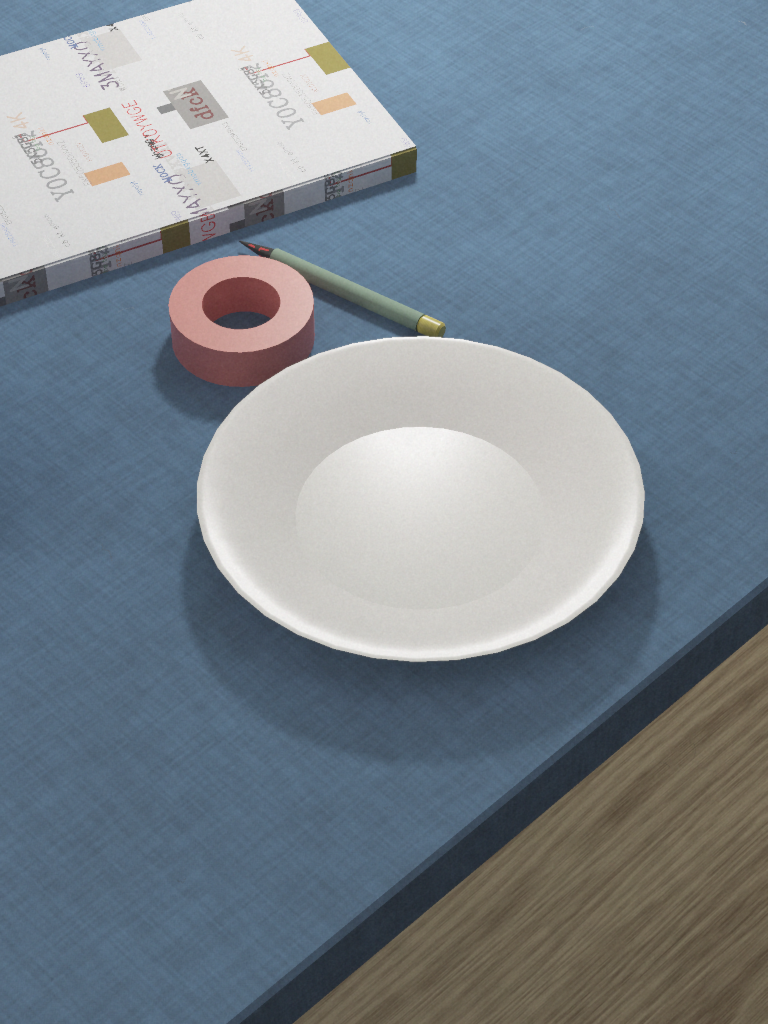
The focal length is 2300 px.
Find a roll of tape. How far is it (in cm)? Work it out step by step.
Pixel: (241, 293)
Opposite edges: (171, 327), (313, 314)
Span in pixels = sqrt((313 - 171)^2 + (327 - 314)^2) = 143 px
Physical span: about 5.7 cm
Depth = focal length * physical span / span in pixels = 2300 * 5.7 / 143 = 91.7 cm
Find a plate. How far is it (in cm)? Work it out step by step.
Pixel: (420, 499)
Opposite edges: (197, 507), (643, 490)
Span in pixels = sqrt((643 - 197)^2 + (507 - 490)^2) = 446 px
Physical span: about 16.7 cm
Depth = focal length * physical span / span in pixels = 2300 * 16.7 / 446 = 86.1 cm
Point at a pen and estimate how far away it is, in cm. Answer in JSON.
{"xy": [354, 292], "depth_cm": 95.7}
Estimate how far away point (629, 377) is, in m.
0.931
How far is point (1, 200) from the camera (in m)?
0.988
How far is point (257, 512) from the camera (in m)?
0.866
